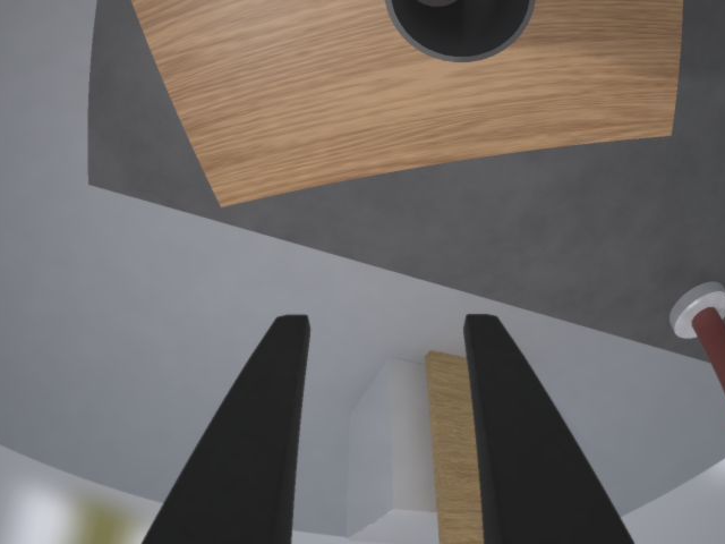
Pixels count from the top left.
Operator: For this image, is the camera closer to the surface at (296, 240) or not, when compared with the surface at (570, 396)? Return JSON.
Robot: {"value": true}
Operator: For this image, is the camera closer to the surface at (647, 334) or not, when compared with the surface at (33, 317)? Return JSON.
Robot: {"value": true}
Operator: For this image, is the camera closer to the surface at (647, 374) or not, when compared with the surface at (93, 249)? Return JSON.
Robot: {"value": false}
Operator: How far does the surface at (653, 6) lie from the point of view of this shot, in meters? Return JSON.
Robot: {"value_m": 0.24}
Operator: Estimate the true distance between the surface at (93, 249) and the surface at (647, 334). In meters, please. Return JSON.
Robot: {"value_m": 1.65}
